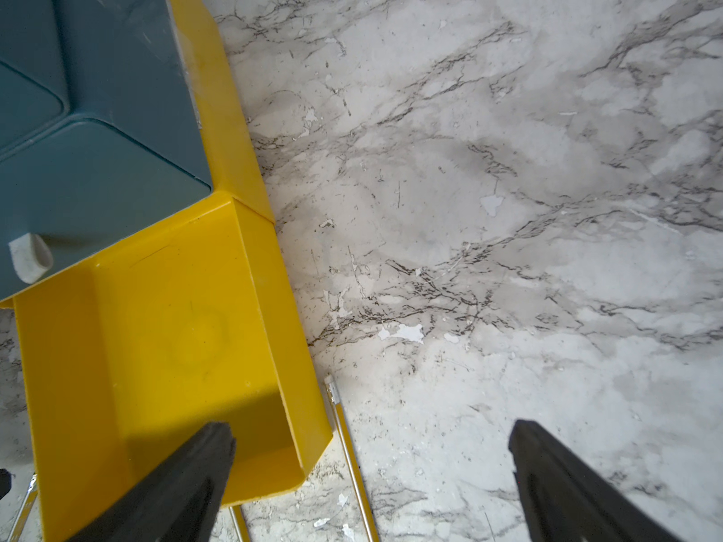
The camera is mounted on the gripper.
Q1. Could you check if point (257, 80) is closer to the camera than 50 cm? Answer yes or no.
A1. yes

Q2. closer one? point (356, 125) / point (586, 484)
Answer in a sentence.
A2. Of point (356, 125) and point (586, 484), the lower depth value goes to point (586, 484).

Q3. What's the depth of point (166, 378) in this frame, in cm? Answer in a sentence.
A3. The camera is separated from point (166, 378) by 26 cm.

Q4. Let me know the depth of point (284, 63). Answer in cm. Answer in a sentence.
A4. From the lens, point (284, 63) is about 28 cm away.

